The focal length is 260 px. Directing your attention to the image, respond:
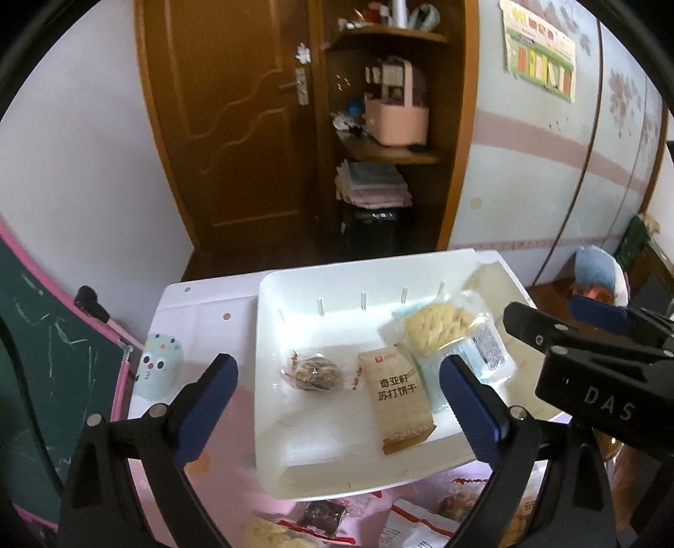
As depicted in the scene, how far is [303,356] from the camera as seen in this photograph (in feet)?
1.021

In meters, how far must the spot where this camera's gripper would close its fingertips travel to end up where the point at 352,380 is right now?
0.181

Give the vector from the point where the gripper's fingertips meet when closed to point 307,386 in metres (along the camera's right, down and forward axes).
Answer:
(-0.031, 0.076, 0.140)

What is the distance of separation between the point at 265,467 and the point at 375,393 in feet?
0.489

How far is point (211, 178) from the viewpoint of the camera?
121.5 centimetres

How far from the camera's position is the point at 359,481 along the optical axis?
0.209 meters

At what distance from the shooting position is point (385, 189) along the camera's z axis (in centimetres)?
102.9

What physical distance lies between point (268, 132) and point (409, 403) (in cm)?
129.0

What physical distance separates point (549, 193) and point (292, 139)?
4.056 feet

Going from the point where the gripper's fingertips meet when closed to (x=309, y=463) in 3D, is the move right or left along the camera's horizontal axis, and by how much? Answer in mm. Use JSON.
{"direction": "left", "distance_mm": 27}

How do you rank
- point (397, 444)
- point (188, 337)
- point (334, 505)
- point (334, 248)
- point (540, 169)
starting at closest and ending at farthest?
point (334, 505) < point (397, 444) < point (188, 337) < point (540, 169) < point (334, 248)

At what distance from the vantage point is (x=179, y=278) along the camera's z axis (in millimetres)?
1281

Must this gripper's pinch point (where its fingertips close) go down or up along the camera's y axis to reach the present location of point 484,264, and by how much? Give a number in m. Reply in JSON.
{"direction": "up", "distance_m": 0.066}

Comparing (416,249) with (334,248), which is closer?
(416,249)

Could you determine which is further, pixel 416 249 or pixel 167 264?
pixel 167 264

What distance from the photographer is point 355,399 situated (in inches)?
10.82

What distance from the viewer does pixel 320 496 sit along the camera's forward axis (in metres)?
0.143

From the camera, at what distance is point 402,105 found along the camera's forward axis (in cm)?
68.3

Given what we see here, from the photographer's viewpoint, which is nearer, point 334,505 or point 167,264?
point 334,505

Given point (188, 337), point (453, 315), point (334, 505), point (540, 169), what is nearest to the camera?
point (334, 505)

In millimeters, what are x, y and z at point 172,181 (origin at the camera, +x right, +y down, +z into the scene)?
(-905, -580, 1154)

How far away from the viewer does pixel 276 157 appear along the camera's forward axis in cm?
120.1

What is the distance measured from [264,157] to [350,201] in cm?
55.9

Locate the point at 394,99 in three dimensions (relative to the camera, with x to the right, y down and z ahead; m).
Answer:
(0.213, -0.670, 0.739)

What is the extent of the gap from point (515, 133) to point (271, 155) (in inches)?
43.89

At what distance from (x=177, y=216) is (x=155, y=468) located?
158.0cm

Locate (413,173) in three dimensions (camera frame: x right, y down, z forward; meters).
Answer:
(0.320, -0.462, 0.957)
